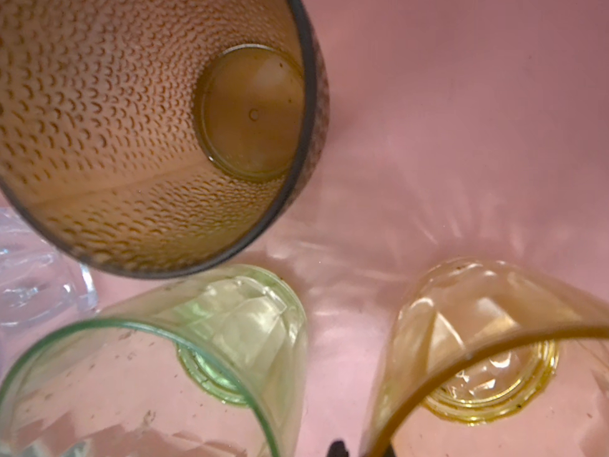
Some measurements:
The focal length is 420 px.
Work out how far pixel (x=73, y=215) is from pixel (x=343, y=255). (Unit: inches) 4
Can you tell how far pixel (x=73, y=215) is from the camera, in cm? 10
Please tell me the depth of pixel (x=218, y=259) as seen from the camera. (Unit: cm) 9
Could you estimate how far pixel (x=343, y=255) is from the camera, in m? 0.17
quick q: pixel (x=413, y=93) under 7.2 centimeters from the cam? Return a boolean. false
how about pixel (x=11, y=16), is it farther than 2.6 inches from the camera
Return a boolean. true
